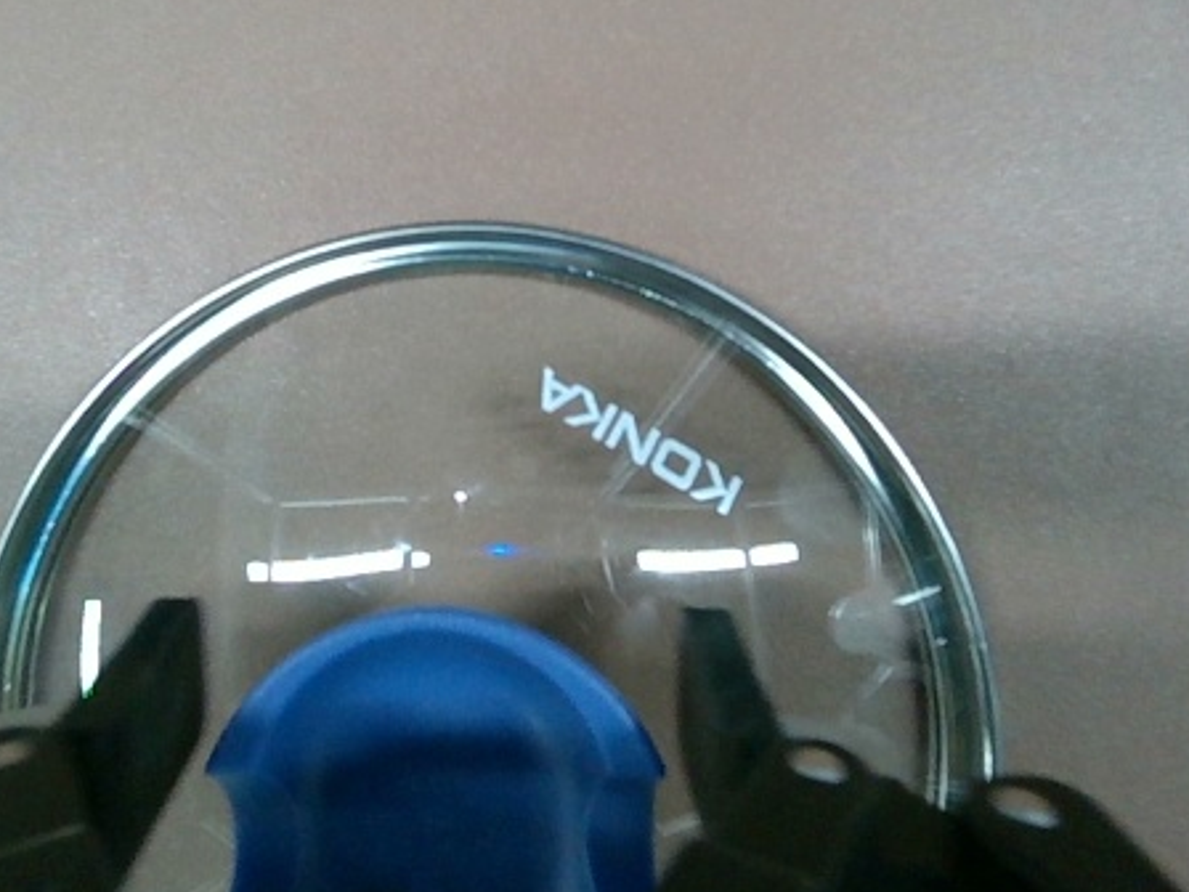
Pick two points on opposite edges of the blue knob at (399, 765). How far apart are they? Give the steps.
Real size ≈ 5.4 cm
Edge pixels: (210, 765), (656, 765)
Apparent size = 656 − 210 = 446 px
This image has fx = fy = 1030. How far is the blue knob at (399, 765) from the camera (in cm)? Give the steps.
Depth = focal length × real size / apparent size = 1030 × 5.4 / 446 = 12.5 cm
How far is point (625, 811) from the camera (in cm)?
12.3
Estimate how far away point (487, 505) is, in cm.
18.2
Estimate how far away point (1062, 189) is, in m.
0.180
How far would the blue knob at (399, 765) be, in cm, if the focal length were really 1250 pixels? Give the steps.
Depth = focal length × real size / apparent size = 1250 × 5.4 / 446 = 15.1 cm
